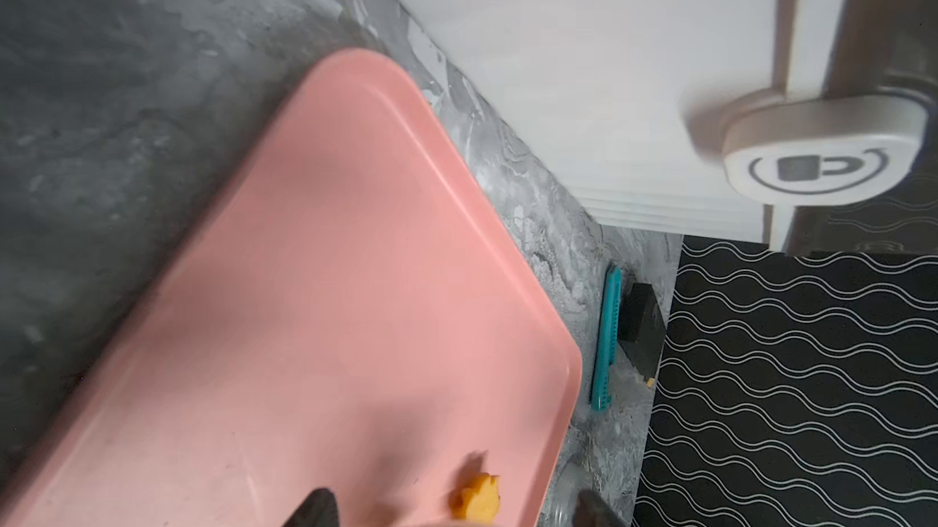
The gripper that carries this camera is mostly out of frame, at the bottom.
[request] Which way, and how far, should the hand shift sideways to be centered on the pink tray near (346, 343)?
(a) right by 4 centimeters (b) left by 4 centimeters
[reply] b
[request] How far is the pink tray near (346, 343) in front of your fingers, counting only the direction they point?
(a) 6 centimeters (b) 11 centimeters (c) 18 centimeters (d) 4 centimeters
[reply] a
